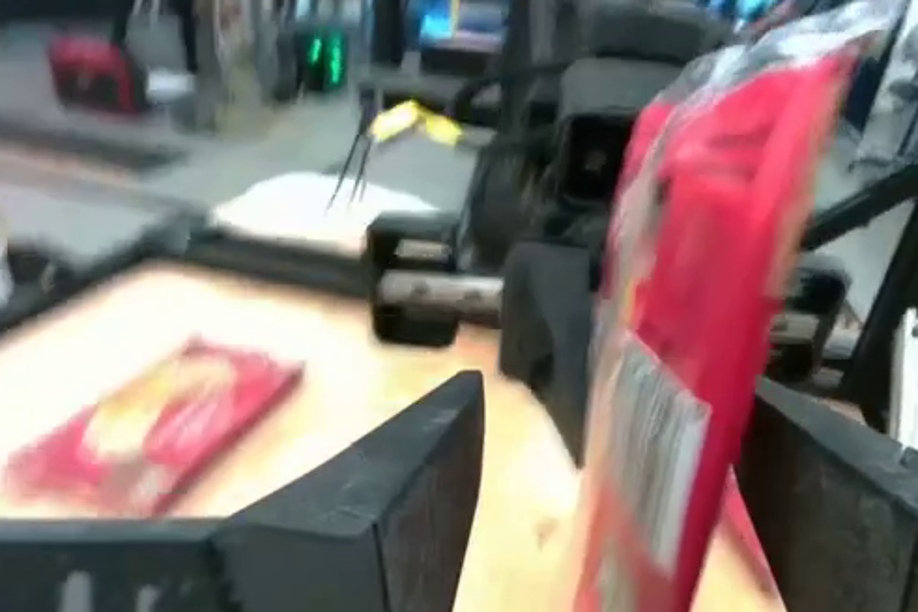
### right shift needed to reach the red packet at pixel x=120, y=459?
Nope.

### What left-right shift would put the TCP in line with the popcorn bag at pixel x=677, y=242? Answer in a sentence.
The sideways correction needed to align the end effector with the popcorn bag at pixel x=677, y=242 is 0.4 inches to the right.

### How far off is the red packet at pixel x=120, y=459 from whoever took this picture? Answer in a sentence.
The camera depth at the red packet at pixel x=120, y=459 is 14.8 inches.

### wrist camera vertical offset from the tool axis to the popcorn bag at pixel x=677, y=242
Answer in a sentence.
For the arm to point straight at the popcorn bag at pixel x=677, y=242, its up/down shift in the gripper's own frame is 1.3 inches up.

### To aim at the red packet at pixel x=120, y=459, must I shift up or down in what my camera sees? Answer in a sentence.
To aim directly at the red packet at pixel x=120, y=459, the end effector must shift, in its own camera frame, down.

